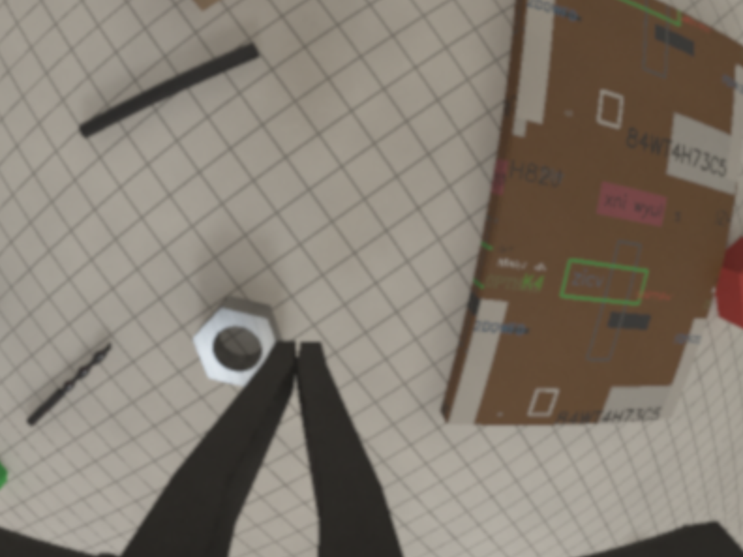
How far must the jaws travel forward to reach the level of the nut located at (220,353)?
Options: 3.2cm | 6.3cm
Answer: 3.2cm
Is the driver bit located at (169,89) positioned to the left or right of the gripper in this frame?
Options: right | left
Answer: left
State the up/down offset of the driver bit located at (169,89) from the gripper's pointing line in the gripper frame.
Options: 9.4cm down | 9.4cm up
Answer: 9.4cm up
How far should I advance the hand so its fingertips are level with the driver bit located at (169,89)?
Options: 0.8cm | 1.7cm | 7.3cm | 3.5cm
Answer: 3.5cm
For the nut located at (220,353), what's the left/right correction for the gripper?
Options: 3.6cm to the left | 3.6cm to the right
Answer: 3.6cm to the left
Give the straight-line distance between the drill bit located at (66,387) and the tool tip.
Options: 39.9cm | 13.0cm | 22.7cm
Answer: 13.0cm
